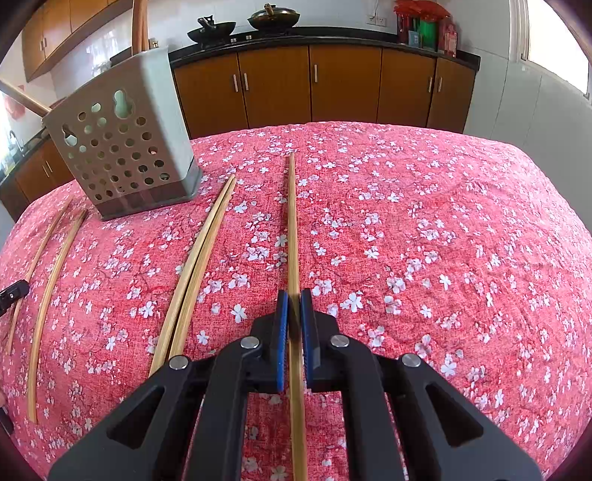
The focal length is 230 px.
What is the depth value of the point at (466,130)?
118.3 centimeters
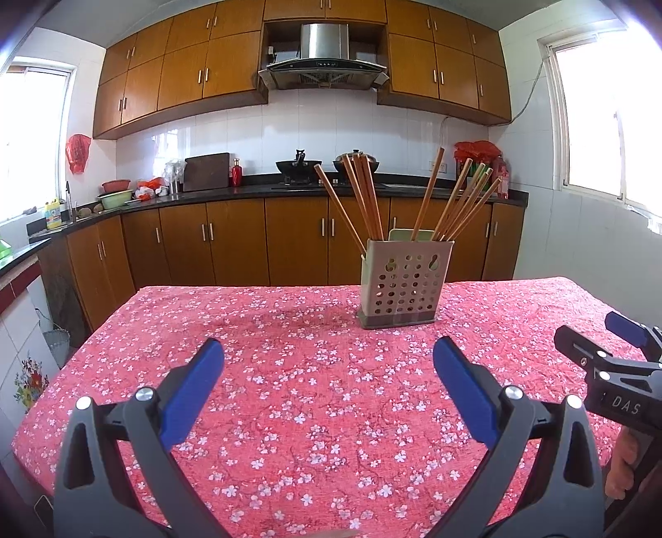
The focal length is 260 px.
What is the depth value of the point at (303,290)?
48.9 centimeters
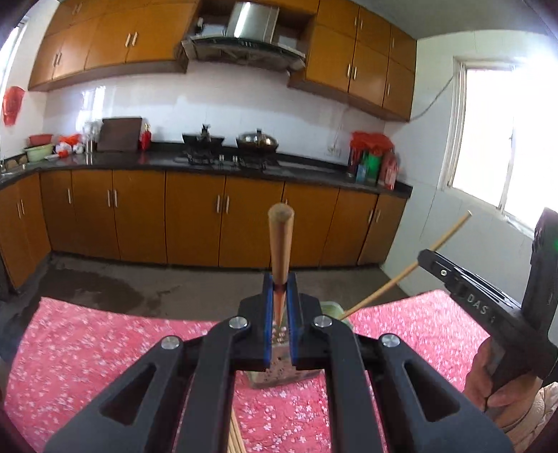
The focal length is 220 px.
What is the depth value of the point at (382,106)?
148.9 centimeters
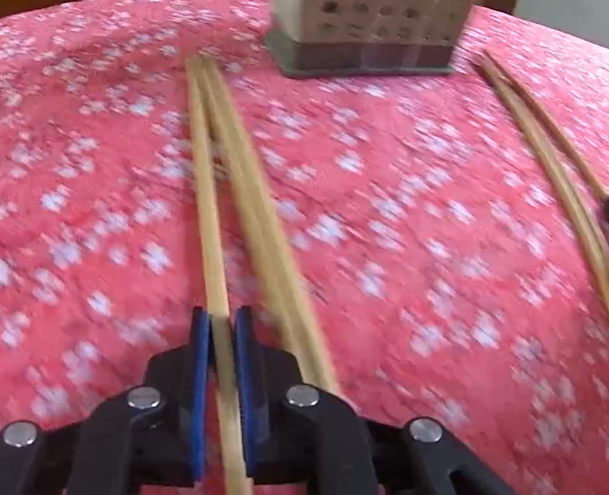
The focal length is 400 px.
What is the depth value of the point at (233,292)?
13.2 centimeters
